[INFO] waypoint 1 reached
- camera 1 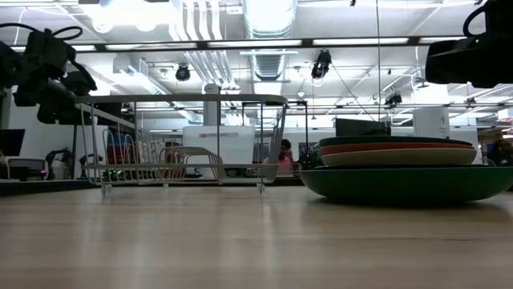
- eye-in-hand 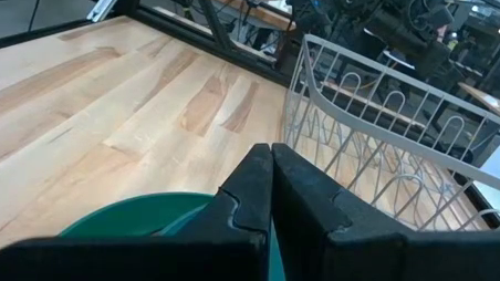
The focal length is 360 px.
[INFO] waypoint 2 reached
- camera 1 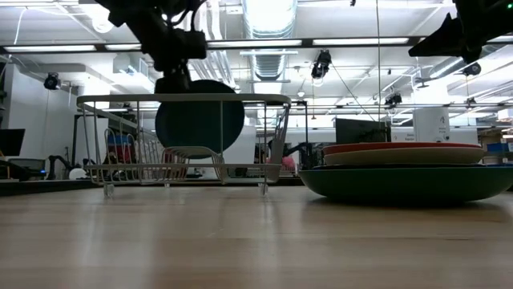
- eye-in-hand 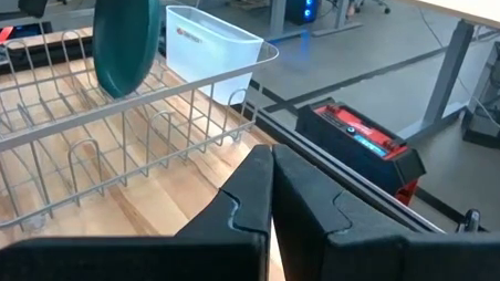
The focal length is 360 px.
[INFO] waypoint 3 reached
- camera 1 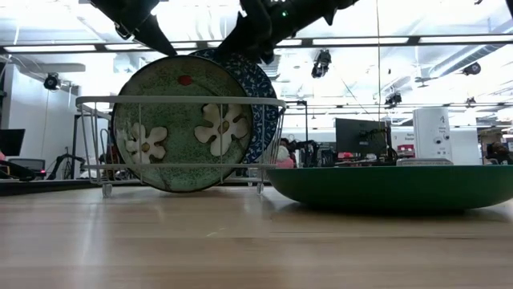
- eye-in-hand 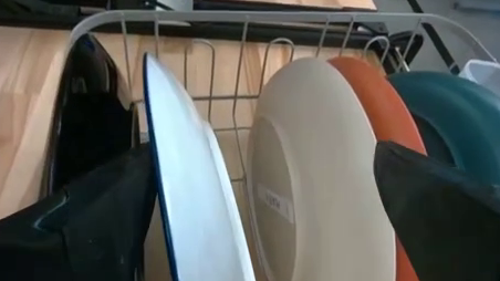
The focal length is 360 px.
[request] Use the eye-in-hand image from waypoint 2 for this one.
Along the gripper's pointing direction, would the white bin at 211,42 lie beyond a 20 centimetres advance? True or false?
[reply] True.
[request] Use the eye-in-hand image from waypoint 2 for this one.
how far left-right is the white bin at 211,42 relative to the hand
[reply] 5.9 centimetres left, roughly.
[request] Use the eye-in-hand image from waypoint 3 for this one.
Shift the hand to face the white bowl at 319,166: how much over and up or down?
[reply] It needs 3.0 centimetres right and 4.9 centimetres down.
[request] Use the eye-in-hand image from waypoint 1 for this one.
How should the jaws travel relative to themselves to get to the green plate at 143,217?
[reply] Go 8.4 centimetres left, 11.5 centimetres down and 11.4 centimetres forward.
